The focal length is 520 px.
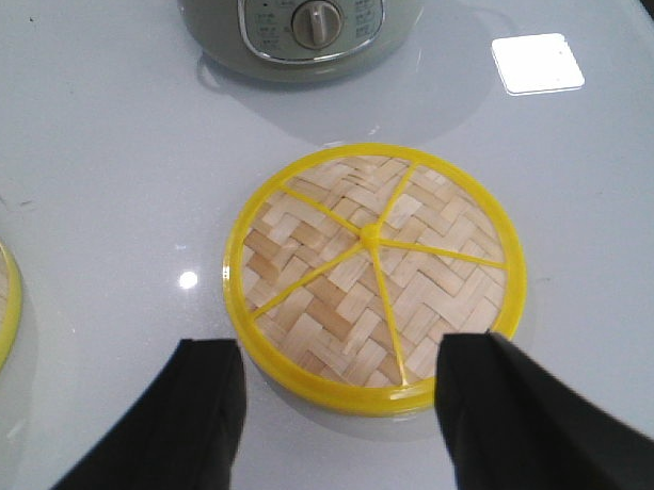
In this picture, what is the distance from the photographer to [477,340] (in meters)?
0.101

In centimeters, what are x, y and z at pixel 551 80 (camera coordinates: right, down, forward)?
(21.4, -15.8, 50.3)

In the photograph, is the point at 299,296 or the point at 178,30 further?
the point at 178,30

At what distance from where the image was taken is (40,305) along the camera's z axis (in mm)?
404

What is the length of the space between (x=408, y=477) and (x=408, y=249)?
0.146 m

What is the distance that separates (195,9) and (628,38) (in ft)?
1.389

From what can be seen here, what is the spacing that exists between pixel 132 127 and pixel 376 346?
1.044ft

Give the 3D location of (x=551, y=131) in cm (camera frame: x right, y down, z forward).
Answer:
(20.0, -10.1, 46.9)

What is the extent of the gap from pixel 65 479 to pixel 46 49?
0.609m

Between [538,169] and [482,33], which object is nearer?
[538,169]

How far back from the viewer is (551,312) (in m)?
0.382

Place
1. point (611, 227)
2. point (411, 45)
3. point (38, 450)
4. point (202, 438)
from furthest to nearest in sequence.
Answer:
point (411, 45), point (611, 227), point (38, 450), point (202, 438)

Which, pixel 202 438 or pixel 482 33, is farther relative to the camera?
pixel 482 33

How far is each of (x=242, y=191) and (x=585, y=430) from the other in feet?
1.319

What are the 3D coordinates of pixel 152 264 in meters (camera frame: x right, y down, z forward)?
(-0.139, 0.016, 0.418)

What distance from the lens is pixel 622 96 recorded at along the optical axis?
487 mm

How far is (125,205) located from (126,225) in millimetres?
21

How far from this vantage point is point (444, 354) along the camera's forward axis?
10.2cm

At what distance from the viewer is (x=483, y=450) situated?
0.264ft

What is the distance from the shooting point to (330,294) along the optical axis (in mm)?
359

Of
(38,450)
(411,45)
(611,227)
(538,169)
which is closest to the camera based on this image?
(38,450)

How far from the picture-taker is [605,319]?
37.7cm

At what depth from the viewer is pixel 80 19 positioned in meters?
0.585
